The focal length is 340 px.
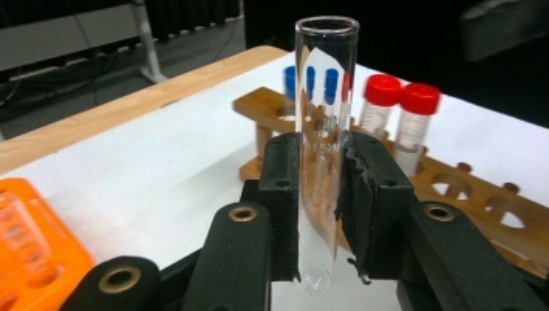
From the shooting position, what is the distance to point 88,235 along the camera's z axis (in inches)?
10.67

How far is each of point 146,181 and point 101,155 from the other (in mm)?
69

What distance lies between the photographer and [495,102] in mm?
802

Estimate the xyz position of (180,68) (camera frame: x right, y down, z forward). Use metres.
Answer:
(-0.537, -0.496, 1.938)

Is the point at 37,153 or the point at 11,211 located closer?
the point at 11,211

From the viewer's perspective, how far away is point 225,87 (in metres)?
0.462

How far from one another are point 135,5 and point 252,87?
1.391 meters

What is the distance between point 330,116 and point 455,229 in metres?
0.034

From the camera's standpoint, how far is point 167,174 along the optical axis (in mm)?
327

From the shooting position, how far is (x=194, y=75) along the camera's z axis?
0.539m

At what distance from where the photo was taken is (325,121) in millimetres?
76

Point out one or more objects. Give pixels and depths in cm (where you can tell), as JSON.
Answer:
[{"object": "orange rack", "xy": [8, 259], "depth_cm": 19.9}, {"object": "wooden rack", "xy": [503, 212], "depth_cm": 18.3}, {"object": "clear glass test tube", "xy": [325, 119]}]

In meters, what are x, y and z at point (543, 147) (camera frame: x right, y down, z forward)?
(0.294, -0.008, 0.352)

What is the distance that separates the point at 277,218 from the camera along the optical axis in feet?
0.255

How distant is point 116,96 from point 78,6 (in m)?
0.542

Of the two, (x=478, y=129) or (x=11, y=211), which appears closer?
(x=11, y=211)

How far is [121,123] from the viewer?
1.418 feet

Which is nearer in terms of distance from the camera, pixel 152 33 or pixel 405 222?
pixel 405 222
